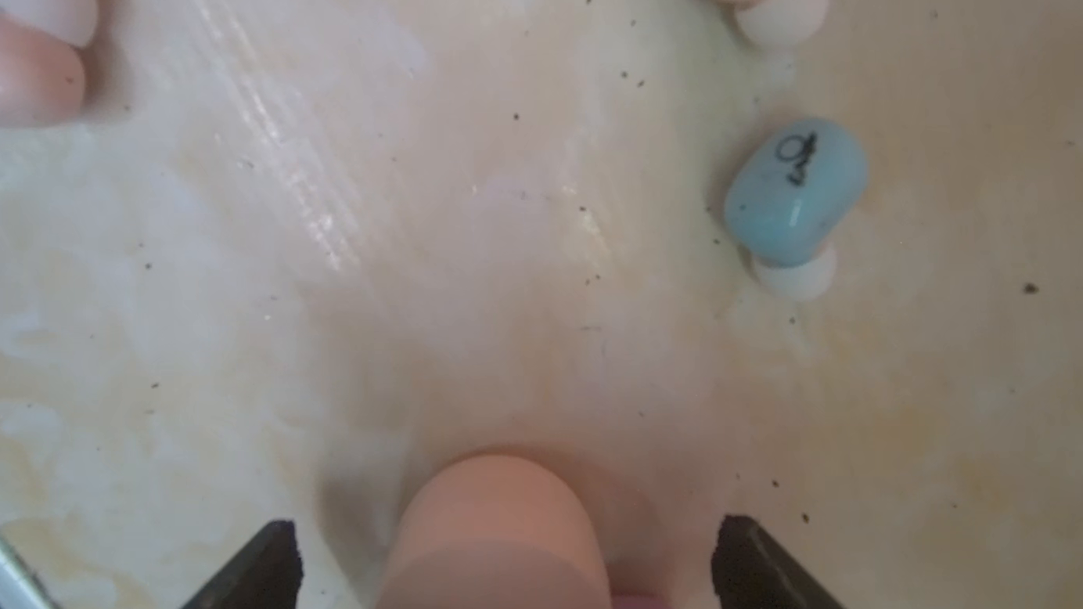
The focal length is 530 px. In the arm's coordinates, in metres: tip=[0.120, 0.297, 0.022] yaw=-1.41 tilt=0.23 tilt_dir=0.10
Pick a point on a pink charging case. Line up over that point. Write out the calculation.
Pink charging case: pixel (487, 596)
Going straight down, the gripper lands at: (506, 552)
Gap right in the picture ≈ -0.003 m
Gap up in the picture ≈ 0.004 m
Picture right, in the arm's axes = (cos(yaw), sin(yaw)) = (cos(-1.41), sin(-1.41)) = (0.160, -0.987)
Picture up, in the arm's axes = (-sin(yaw), cos(yaw)) = (0.987, 0.160)
Move = gap right × picture right + gap up × picture up = -0.003 × (0.160, -0.987) + 0.004 × (0.987, 0.160) = (0.003, 0.004) m
New position = tip + move = (0.120, 0.297) + (0.003, 0.004) = (0.123, 0.301) m
Length of the move = √(0.003² + 0.004²) = 0.005 m
Lined up to begin with (within 0.02 m)? 0.005 < 0.02, so yes
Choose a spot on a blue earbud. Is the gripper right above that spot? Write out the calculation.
Blue earbud: pixel (797, 198)
Going straight down, the gripper lands at: (506, 552)
Gap right in the picture ≈ 0.041 m
Gap up in the picture ≈ 0.061 m
Picture right, in the arm's axes = (cos(yaw), sin(yaw)) = (cos(-1.41), sin(-1.41)) = (0.160, -0.987)
Picture up, in the arm's axes = (-sin(yaw), cos(yaw)) = (0.987, 0.160)
Move = gap right × picture right + gap up × picture up = 0.041 × (0.160, -0.987) + 0.061 × (0.987, 0.160) = (0.067, -0.031) m
New position = tip + move = (0.120, 0.297) + (0.067, -0.031) = (0.187, 0.266) m
Length of the move = √(0.067² + (-0.031)²) = 0.074 m
Lined up (within 0.02 m)? 0.074 ≥ 0.02, so no
